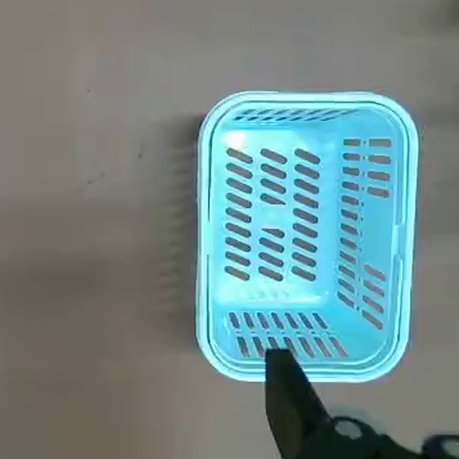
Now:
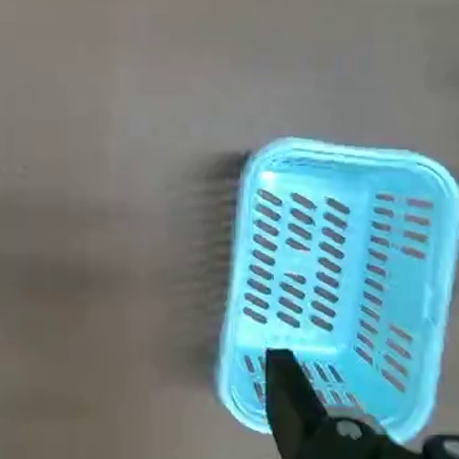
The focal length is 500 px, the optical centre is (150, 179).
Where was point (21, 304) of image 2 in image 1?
[8, 287]
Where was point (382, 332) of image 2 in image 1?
[359, 274]
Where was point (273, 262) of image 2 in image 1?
[249, 219]
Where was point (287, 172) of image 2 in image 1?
[254, 129]
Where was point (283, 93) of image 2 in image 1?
[241, 50]
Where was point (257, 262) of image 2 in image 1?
[234, 221]
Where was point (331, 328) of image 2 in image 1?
[313, 277]
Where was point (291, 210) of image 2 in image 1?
[261, 165]
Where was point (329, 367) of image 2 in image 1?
[314, 314]
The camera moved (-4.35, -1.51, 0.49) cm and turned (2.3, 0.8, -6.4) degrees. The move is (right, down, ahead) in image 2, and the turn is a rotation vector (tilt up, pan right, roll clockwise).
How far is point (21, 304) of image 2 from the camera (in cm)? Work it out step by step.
Match in image 1: (8, 287)
Lens distortion: small
Without the rotation = (8, 287) rotated by (-2.3, -0.8, 6.4) degrees = (-13, 291)
Disparity in x = -13 - 21 = -34 px
Pixels from centre = -13 - 150 = -163 px
Depth = (focal length * move right - pixels from centre * move ahead) / disparity = (500 * (-4.35) - (-163) * 0.49) / (-34) = (-2175 - (-79.87)) / (-34) = -2095.13 / (-34) = 61.6 cm
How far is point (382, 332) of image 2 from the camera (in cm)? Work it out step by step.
Match in image 1: (359, 274)
Lens distortion: small
Without the rotation = (359, 274) rotated by (-2.3, -0.8, 6.4) degrees = (340, 317)
Disparity in x = 340 - 382 = -42 px
Pixels from centre = 340 - 150 = 190 px
Depth = (focal length * move right - pixels from centre * move ahead) / disparity = (500 * (-4.35) - 190 * 0.49) / (-42) = (-2175 - 93.1) / (-42) = -2268.1 / (-42) = 54.0 cm
